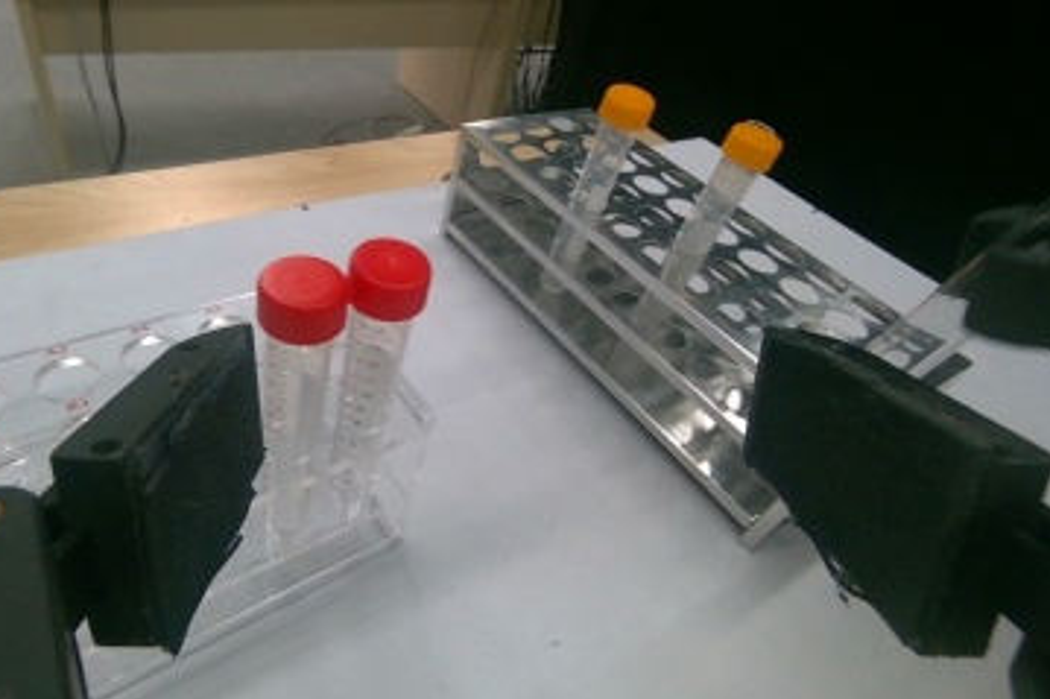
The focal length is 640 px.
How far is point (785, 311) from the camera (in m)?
0.268
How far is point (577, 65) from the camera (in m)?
1.422
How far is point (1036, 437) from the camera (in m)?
0.360
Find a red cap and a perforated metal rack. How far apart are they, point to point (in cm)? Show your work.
Red cap: pixel (302, 285), depth ≈ 14.4 cm
Perforated metal rack: pixel (677, 372), depth ≈ 27.5 cm
Offset in the image plane ≈ 13.6 cm
Depth offset = 27.5 - 14.4 = 13.1 cm
Distance = √(offset in the image plane² + depth offset²) = √(13.6² + 13.1²) = 18.9 cm
